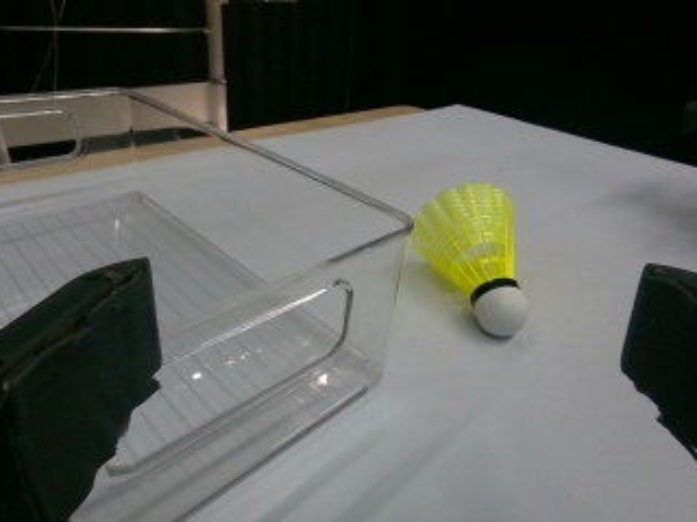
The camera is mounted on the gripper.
- Is the spot at (480,340) more remote from the camera than the spot at (175,135)?
[A] Yes
[B] No
- [B] No
- In this picture, how far from the camera is the spot at (107,222)?
[A] 0.081 metres
[B] 0.309 metres
[C] 0.041 metres
[D] 0.158 metres
- [B] 0.309 metres
- Which of the spot at (419,218) and the spot at (386,177) is the camera farther from?
[A] the spot at (386,177)
[B] the spot at (419,218)
- [A] the spot at (386,177)
- Report the depth value at the spot at (262,407).
[A] 0.108 metres
[B] 0.034 metres
[C] 0.192 metres
[D] 0.061 metres
- [C] 0.192 metres
- Estimate the camera's range to the spot at (412,277).
[A] 0.142 metres
[B] 0.416 metres
[C] 0.291 metres
[D] 0.203 metres
- [C] 0.291 metres
